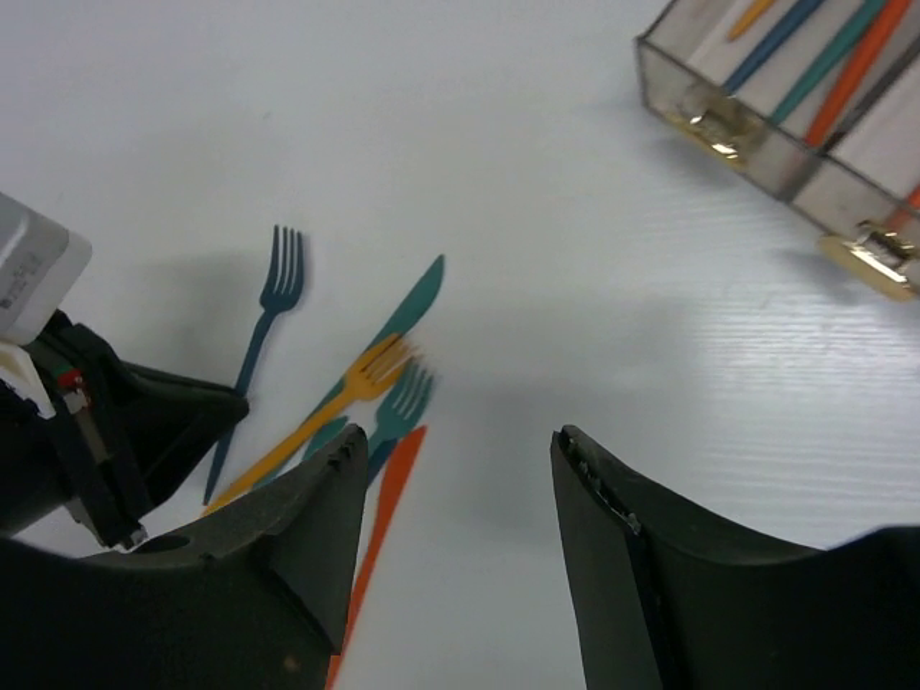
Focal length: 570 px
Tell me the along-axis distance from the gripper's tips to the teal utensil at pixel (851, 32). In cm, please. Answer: 17.3
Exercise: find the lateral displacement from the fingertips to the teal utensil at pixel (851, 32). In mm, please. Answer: right: 165
